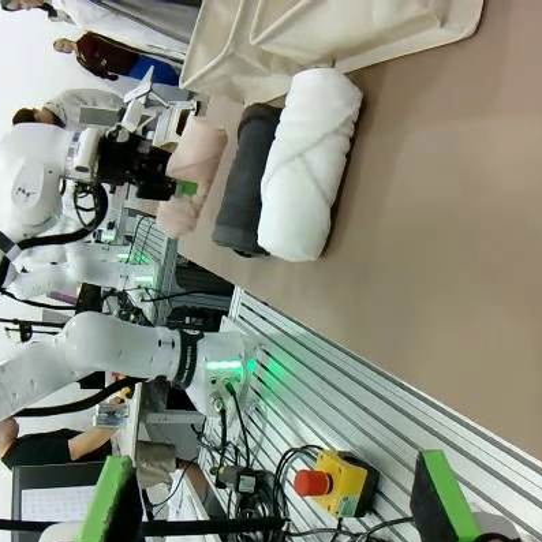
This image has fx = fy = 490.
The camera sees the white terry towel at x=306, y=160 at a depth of twenty inches.
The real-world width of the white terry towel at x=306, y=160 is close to three inches.
